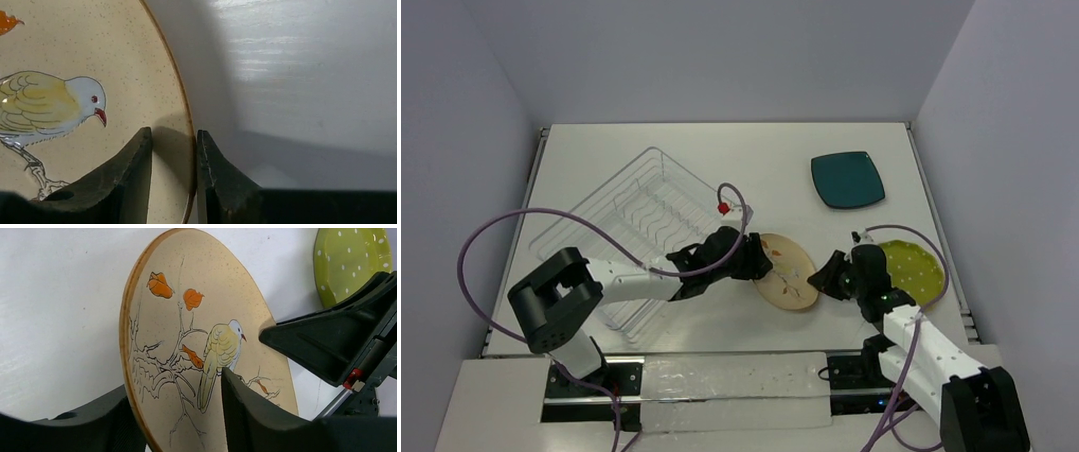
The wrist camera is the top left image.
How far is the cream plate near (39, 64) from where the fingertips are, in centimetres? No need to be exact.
8 cm
